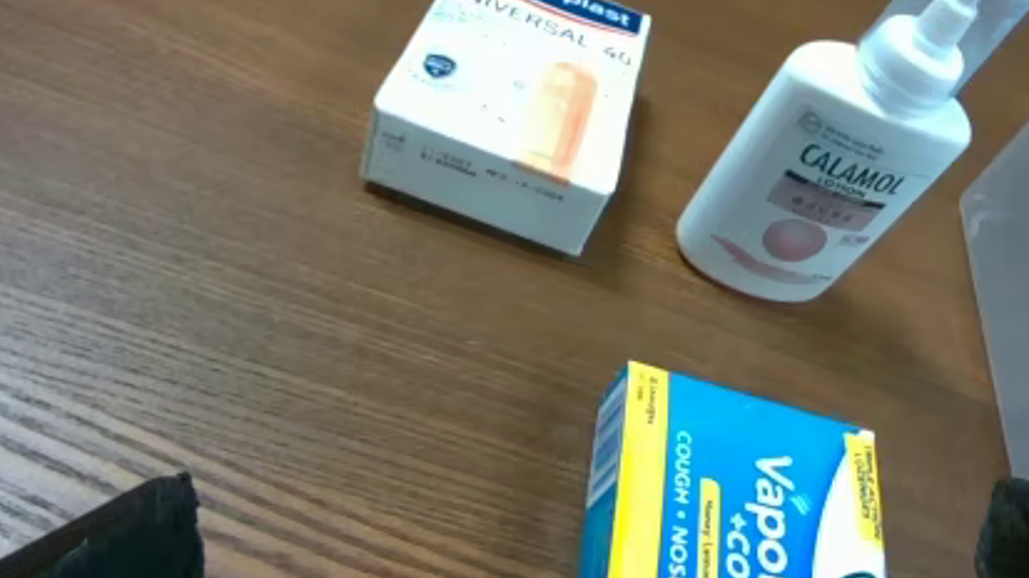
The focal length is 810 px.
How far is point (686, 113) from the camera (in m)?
0.361
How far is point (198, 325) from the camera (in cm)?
22.6
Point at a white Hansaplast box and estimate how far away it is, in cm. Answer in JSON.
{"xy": [502, 110], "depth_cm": 26.3}
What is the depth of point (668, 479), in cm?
21.1
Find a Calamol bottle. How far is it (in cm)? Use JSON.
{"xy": [850, 140], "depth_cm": 23.9}
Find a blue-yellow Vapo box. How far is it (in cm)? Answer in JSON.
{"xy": [733, 554], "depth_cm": 20.3}
